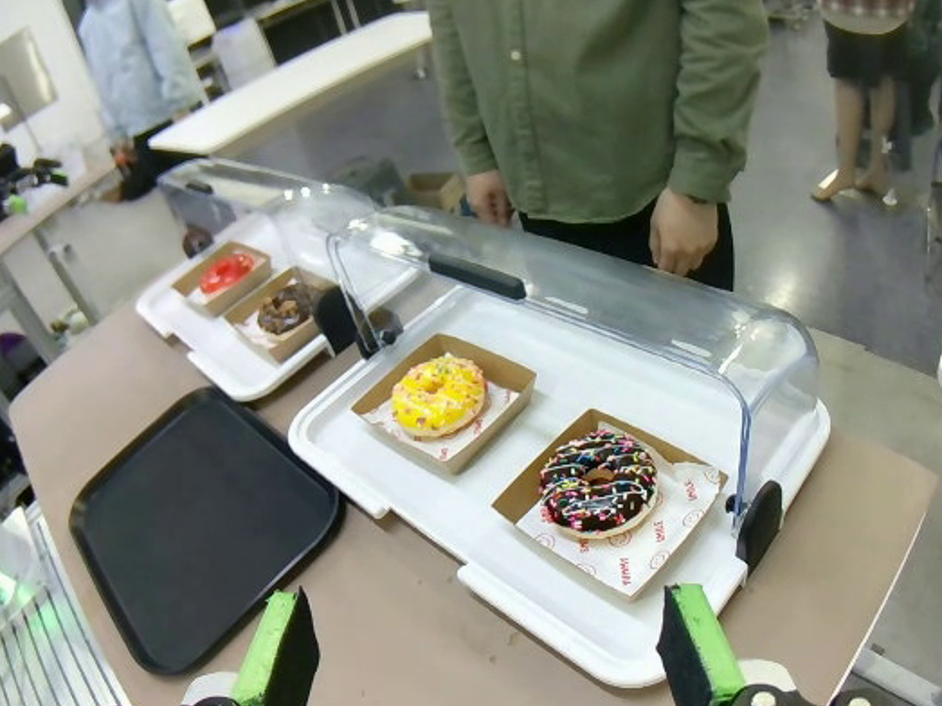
the yellow donut at (438,397) how wide
Measure in inches. Digits only.
3.6
What's the depth of the black tray in this frame, in inches? Digits only.
24.2
Which is closer to the camera if you compare the dark sprinkled donut at (597,483) and the yellow donut at (438,397)?
dark sprinkled donut
Do you know how wide the dark sprinkled donut at (597,483) is, in inches? Digits only.
3.6
